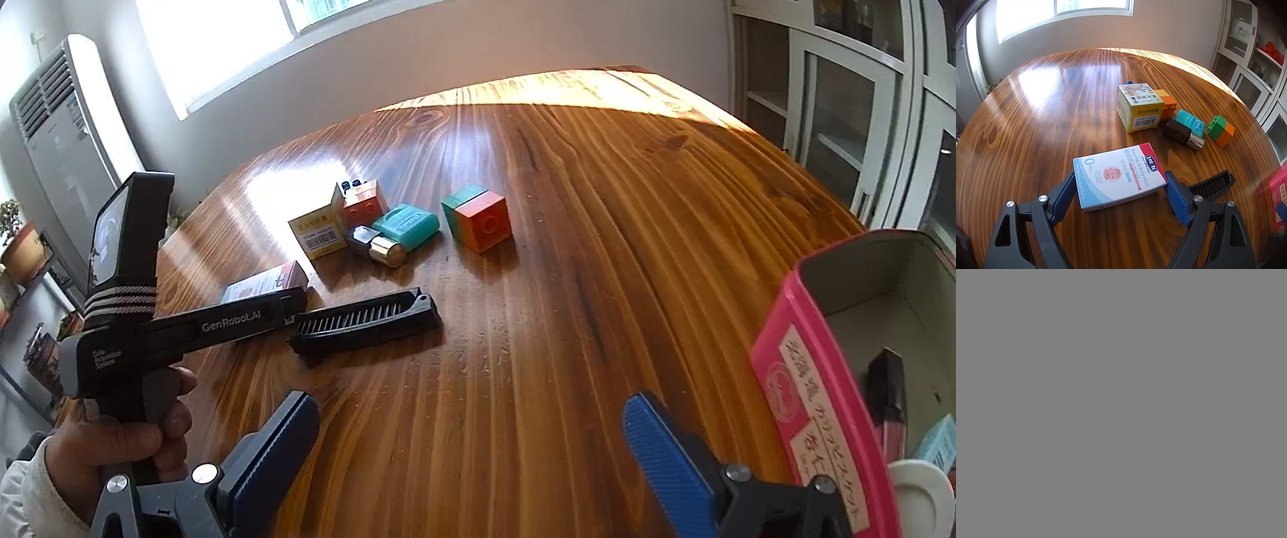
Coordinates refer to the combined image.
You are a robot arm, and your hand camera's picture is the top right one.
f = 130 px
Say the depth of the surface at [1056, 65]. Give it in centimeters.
34.2
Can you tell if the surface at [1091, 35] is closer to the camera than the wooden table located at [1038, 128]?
No
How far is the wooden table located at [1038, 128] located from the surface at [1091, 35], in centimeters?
105.5
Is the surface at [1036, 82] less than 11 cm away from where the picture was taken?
No
